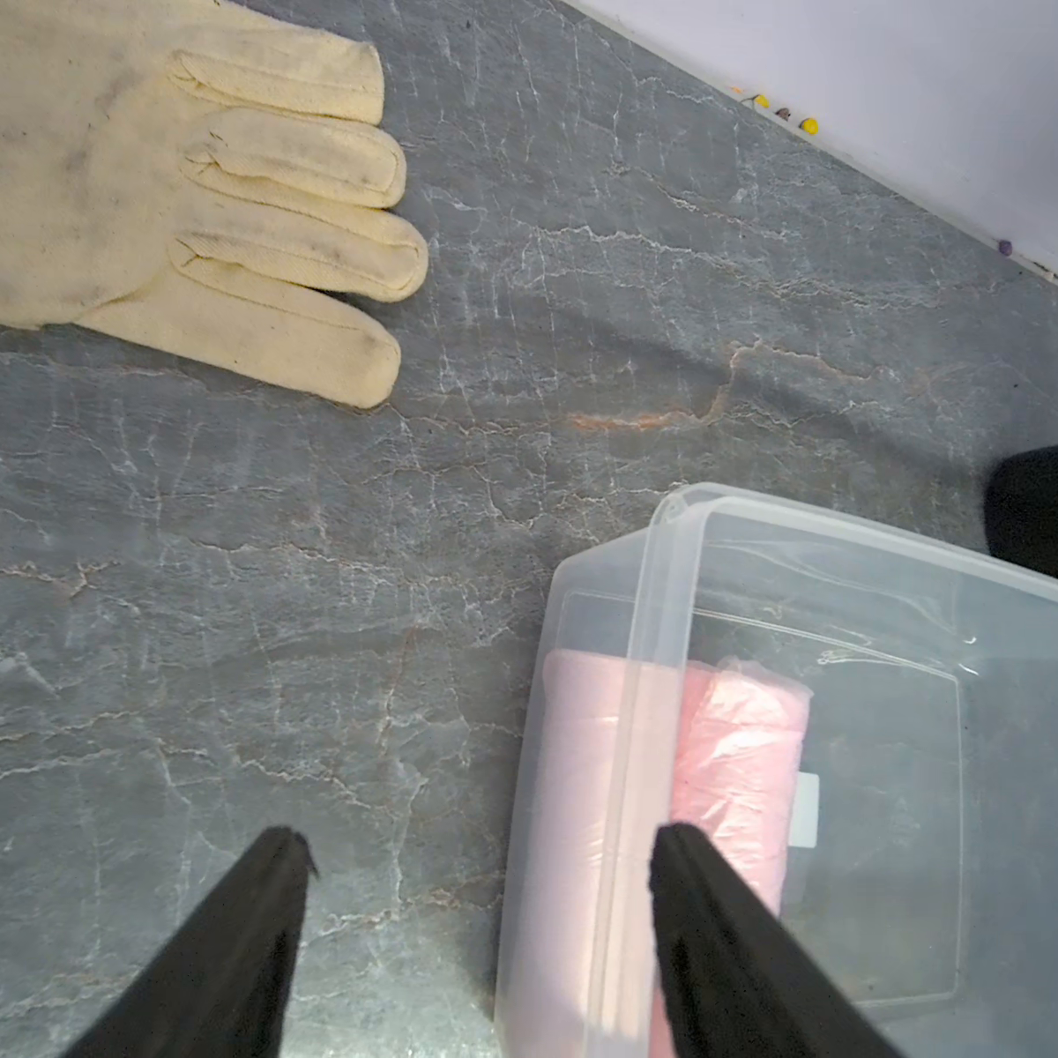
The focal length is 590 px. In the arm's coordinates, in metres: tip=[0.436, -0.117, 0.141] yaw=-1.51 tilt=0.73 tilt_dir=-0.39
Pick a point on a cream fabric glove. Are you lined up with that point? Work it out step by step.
Cream fabric glove: pixel (123, 167)
Where the gripper would land, going straight down: (337, 736)
Offset right in the image ≈ -0.080 m
Offset up in the image ≈ 0.177 m
Image right, in the arm's axes = (cos(yaw), sin(yaw)) = (cos(-1.51), sin(-1.51)) = (0.061, -0.998)
Image up, in the arm's axes = (-sin(yaw), cos(yaw)) = (0.998, 0.061)
Move = offset right * image right + offset up * image up = -0.080 * (0.061, -0.998) + 0.177 * (0.998, 0.061) = (0.172, 0.091) m
Goal = tip + move = (0.436, -0.117) + (0.172, 0.091) = (0.608, -0.026) m
Distance to move = sqrt(0.172^2 + 0.091^2) = 0.195 m
Lined up (within 0.02 m)? 0.195 >= 0.02, so no
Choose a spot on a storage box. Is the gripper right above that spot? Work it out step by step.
Storage box: pixel (1029, 890)
Where the gripper would land, going straight down: (337, 736)
Offset right in the image ≈ 0.372 m
Offset up in the image ≈ -0.096 m
Image right, in the arm's axes = (cos(yaw), sin(yaw)) = (cos(-1.51), sin(-1.51)) = (0.061, -0.998)
Image up, in the arm's axes = (-sin(yaw), cos(yaw)) = (0.998, 0.061)
Move = offset right * image right + offset up * image up = 0.372 * (0.061, -0.998) + (-0.096) * (0.998, 0.061) = (-0.073, -0.377) m
Goal = tip + move = (0.436, -0.117) + (-0.073, -0.377) = (0.363, -0.494) m
Distance to move = sqrt((-0.073)^2 + (-0.377)^2) = 0.384 m
Lined up (within 0.02 m)? 0.384 >= 0.02, so no
